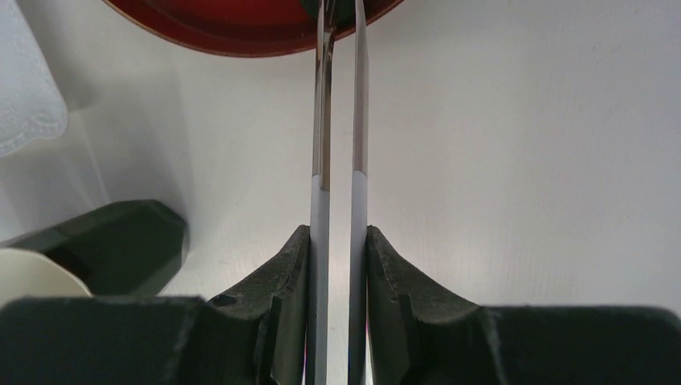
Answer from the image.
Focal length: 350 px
L/R of the dark red tray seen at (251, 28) w.r.t. gripper ... Left.
the dark red tray depth (from camera) ... 23 cm.
